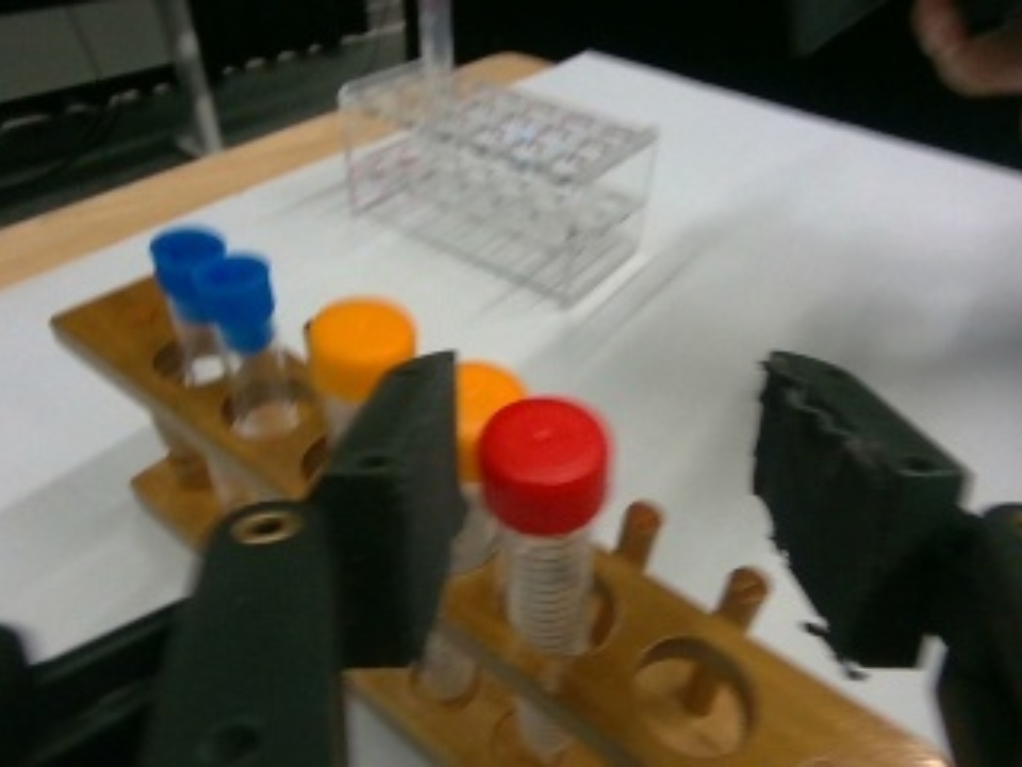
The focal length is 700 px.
Mirror the photo across its vertical centre line. From the red screw cap located at <544, 439>, which way is the orange-capped tube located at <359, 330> now, right or left?
Right.
If I'm looking into the lens and want the orange-capped tube moved next to the red screw cap located at <544, 439>, do I move it to my left or right?
Left.
